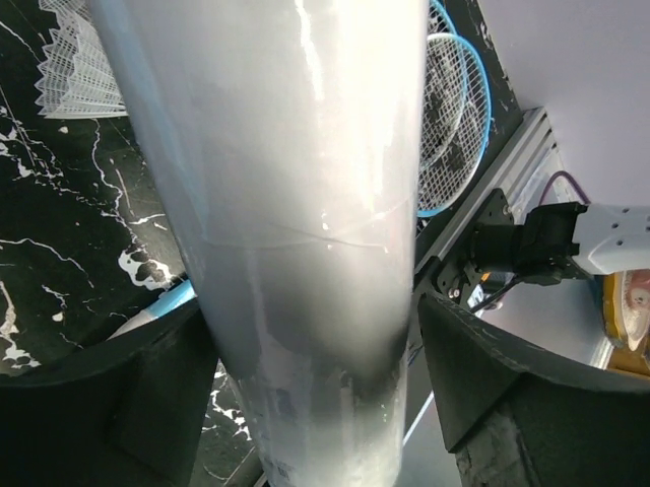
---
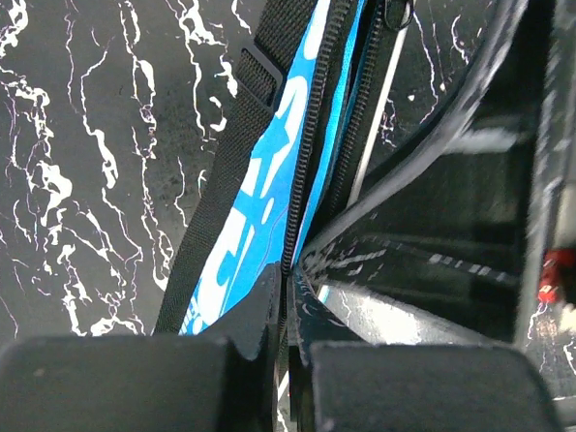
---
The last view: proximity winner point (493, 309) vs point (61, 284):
point (493, 309)
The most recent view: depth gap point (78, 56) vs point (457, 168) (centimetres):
22.7
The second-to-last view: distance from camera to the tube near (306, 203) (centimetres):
7.6
